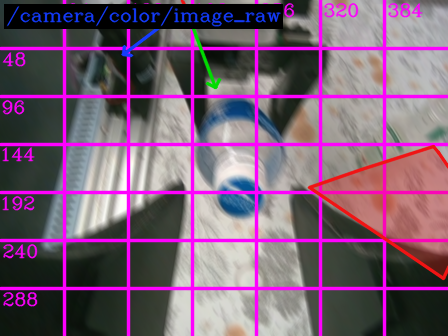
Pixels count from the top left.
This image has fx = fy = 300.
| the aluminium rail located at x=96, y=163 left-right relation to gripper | left |
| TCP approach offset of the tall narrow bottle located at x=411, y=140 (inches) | 7.1 |
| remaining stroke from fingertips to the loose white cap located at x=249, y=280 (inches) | 2.1 |
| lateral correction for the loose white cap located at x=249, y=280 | right |
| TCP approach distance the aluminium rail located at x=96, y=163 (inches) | 8.2 |
